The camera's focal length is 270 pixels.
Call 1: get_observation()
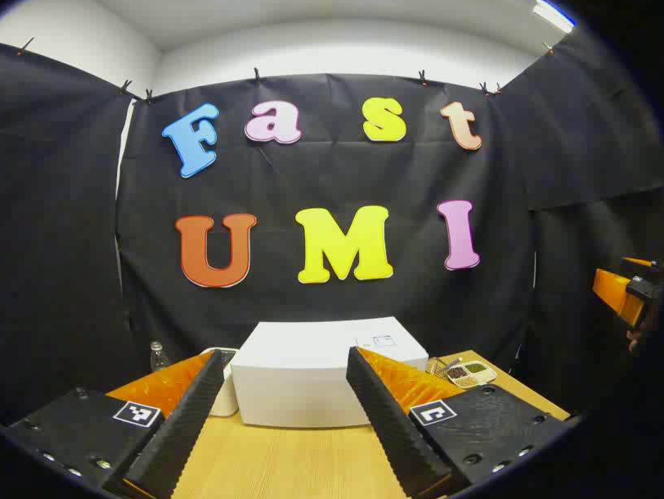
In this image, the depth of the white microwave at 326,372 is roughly 17 in.
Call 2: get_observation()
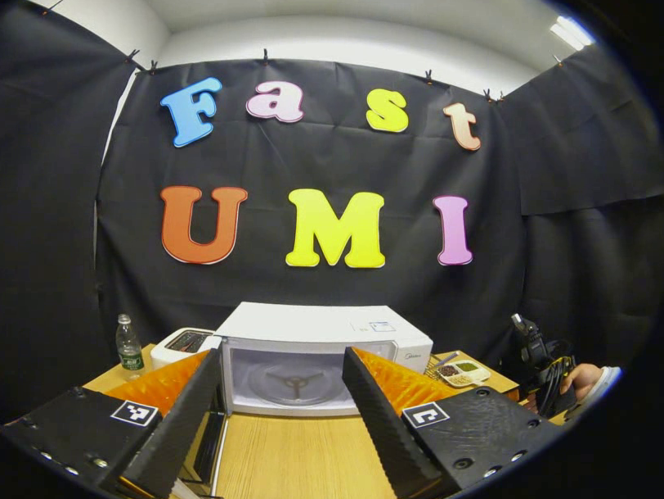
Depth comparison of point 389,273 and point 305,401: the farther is point 389,273.
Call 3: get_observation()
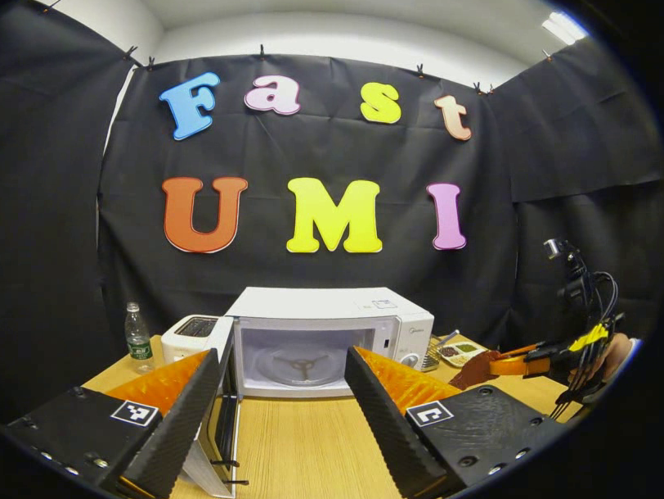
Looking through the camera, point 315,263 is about 34 in away.
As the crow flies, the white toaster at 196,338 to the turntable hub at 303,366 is 11 in.
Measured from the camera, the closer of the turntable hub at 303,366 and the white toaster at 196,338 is the white toaster.
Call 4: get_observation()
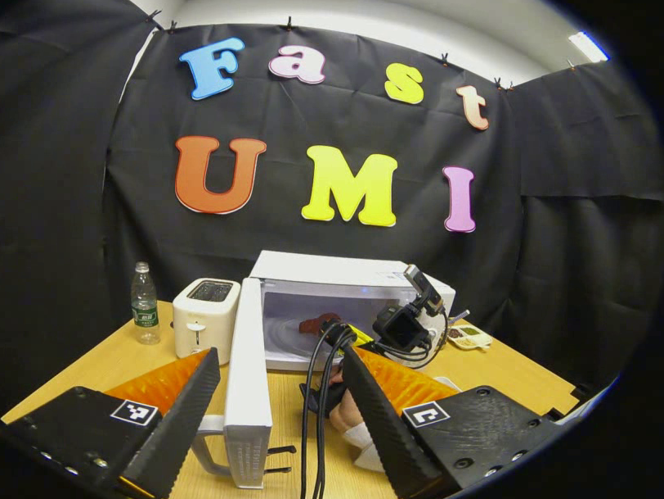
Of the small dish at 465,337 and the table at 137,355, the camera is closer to the table.
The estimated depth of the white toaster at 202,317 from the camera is 17 in.
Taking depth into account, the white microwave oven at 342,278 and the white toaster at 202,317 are 11 in apart.
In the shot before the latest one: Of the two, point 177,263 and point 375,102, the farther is point 375,102.
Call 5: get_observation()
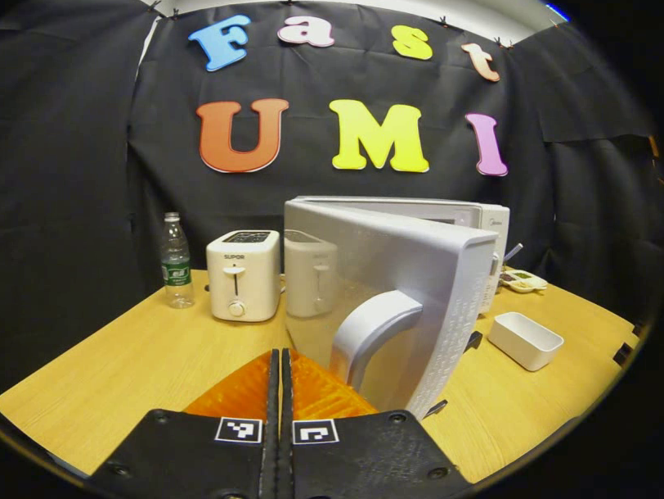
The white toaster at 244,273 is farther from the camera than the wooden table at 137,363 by 6 in.
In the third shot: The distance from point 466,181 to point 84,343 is 64 in.
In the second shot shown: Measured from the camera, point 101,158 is 23 in away.
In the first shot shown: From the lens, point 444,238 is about 36 in away.
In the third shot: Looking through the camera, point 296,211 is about 34 in away.
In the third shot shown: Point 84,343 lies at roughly 21 in from the camera.
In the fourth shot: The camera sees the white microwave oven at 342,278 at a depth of 19 in.
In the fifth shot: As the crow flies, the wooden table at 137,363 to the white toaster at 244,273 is 9 in.
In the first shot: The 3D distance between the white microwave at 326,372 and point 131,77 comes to 65 in.
